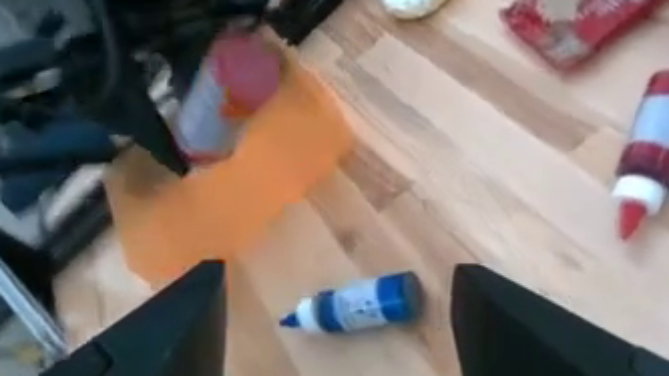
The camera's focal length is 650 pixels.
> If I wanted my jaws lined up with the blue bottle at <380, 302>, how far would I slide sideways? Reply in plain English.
Estimate: 62 mm to the right.
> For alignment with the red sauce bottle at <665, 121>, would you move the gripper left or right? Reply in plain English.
Confirmed: right.
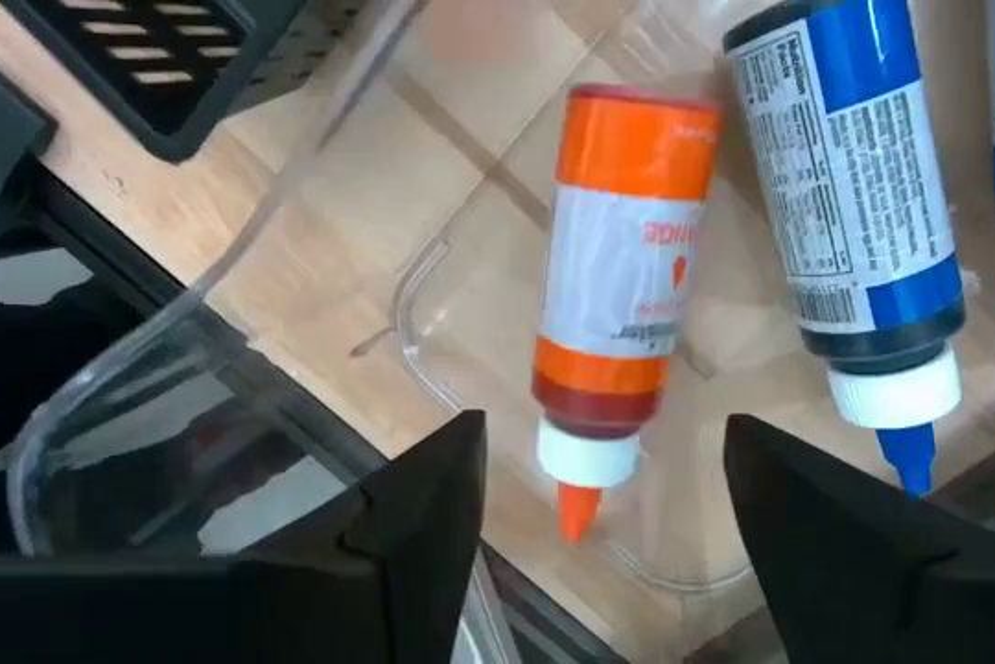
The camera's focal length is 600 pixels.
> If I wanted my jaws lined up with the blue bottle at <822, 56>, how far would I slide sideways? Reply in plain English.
Estimate: 41 mm to the right.
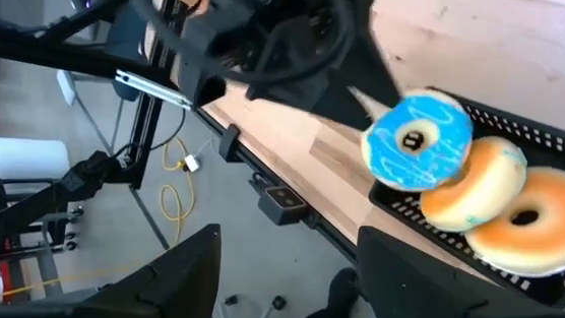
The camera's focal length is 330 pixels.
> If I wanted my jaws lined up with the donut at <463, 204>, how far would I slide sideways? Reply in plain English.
Estimate: 136 mm to the right.
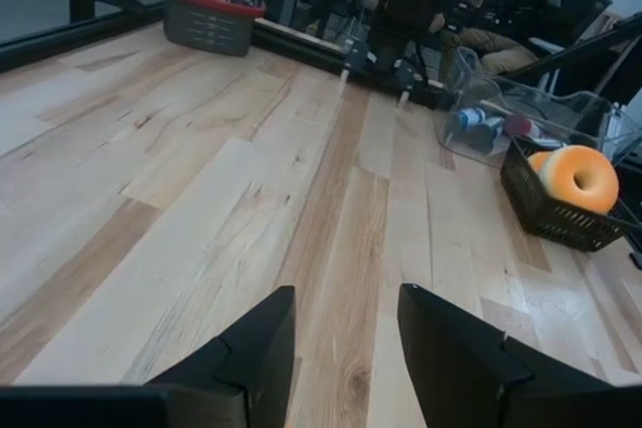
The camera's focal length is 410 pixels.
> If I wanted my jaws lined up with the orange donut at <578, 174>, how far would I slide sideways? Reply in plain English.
Estimate: 268 mm to the right.
